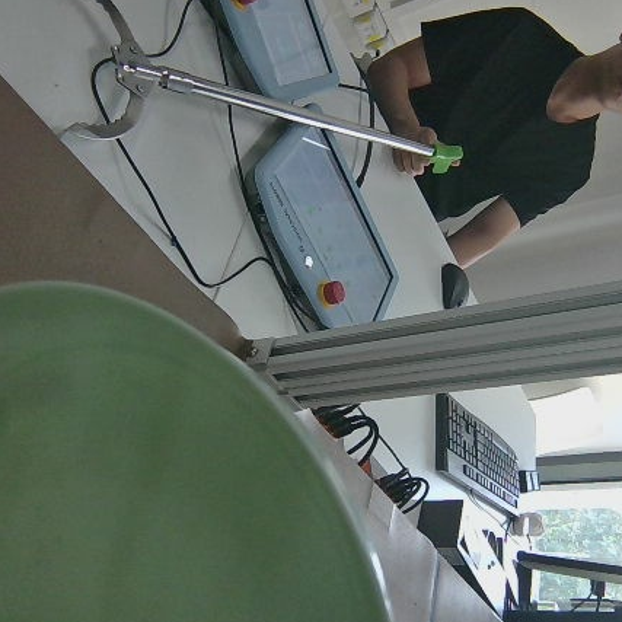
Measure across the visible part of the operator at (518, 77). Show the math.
True span ~ 43.7 cm
Opposite edges: (465, 13), (591, 166)
Apparent span = sqrt((591 - 465)**2 + (166 - 13)**2) = 198 px
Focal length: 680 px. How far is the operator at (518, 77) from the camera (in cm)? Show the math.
Depth = focal length * true span / apparent span = 680 * 43.7 / 198 = 150.1 cm
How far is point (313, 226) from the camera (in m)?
0.844
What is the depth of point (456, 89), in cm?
142.2
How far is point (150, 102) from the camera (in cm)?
65.8
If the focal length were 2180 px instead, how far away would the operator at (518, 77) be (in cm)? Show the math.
Depth = focal length * true span / apparent span = 2180 * 43.7 / 198 = 481.1 cm
